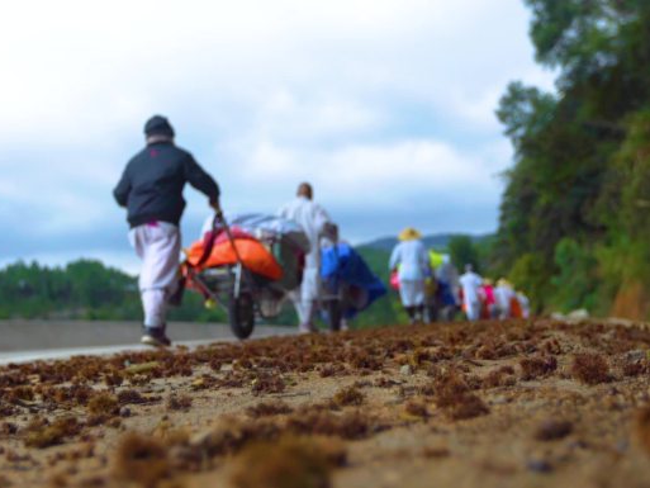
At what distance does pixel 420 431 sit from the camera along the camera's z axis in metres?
2.44

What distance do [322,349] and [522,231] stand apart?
4481 centimetres

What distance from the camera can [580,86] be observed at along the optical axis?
35043 millimetres

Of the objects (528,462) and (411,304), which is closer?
(528,462)

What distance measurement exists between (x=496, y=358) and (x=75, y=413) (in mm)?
2144

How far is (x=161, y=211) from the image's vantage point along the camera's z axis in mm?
9821

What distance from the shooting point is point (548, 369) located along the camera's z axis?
4000 mm

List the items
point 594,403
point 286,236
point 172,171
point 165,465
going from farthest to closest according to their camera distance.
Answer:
point 286,236, point 172,171, point 594,403, point 165,465

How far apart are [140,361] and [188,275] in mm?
5491

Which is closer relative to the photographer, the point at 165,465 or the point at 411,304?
the point at 165,465

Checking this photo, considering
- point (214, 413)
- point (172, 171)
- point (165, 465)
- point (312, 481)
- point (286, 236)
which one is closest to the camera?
point (312, 481)

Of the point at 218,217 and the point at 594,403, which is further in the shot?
the point at 218,217

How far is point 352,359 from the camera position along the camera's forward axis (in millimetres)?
4903

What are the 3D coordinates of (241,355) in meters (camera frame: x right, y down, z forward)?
(-0.51, 0.69, 5.94)

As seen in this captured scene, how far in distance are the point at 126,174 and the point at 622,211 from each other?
1484cm

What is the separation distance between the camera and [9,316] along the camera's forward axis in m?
48.8

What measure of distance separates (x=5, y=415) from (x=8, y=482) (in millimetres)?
1821

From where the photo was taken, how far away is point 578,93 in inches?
1394

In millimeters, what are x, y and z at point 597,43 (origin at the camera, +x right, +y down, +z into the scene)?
(8420, -6188, 29945)

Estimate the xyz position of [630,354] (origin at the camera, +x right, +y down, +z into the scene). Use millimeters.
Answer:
(1531, 553, 4859)

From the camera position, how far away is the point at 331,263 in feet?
50.7

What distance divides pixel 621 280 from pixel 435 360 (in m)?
19.7

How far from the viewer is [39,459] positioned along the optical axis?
8.77ft
